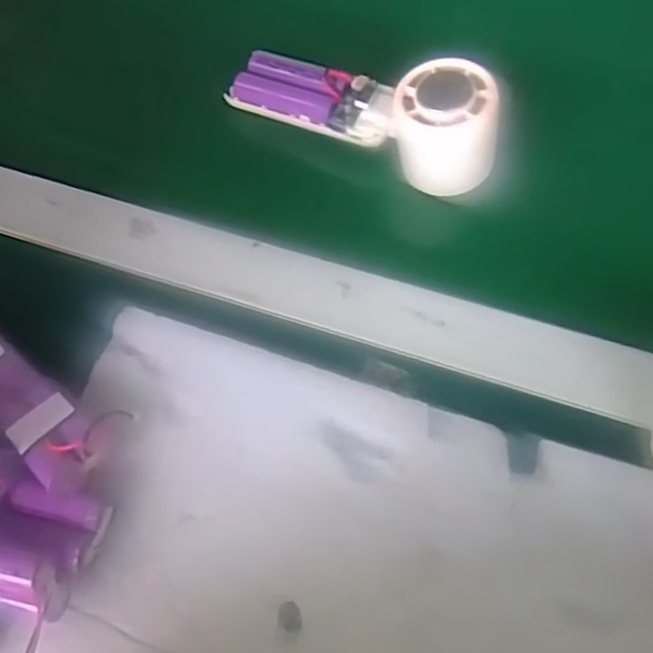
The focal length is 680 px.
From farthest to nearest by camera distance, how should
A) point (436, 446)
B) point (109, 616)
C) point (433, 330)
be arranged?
point (433, 330) → point (436, 446) → point (109, 616)

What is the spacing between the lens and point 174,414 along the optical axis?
1.107 ft

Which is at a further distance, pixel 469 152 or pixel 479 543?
pixel 469 152

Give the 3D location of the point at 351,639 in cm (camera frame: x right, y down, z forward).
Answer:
(1.1, 13.9, 30.3)

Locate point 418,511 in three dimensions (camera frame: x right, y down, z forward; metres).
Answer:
(0.043, 0.087, 0.320)

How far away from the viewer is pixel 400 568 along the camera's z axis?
31.4cm

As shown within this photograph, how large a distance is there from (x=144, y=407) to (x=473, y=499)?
0.543ft

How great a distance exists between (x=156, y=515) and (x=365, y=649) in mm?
113

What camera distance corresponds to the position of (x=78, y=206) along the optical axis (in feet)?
1.32

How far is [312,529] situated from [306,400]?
2.48 inches

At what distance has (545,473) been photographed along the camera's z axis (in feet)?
1.06

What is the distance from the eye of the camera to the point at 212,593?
308 millimetres

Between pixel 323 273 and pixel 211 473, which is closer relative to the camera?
pixel 211 473

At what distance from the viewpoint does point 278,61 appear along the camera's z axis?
0.42m

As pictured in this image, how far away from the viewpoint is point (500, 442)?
1.091 ft

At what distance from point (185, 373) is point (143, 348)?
2.7 cm

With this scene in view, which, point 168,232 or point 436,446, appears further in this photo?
point 168,232

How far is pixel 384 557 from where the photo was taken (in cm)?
31.5

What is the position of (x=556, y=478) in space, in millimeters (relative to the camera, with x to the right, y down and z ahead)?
(108, 72, 321)

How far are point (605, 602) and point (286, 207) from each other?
0.30 m

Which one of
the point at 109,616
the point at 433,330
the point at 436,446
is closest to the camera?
the point at 109,616

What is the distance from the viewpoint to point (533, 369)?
353 mm

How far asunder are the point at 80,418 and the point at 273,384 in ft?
0.31
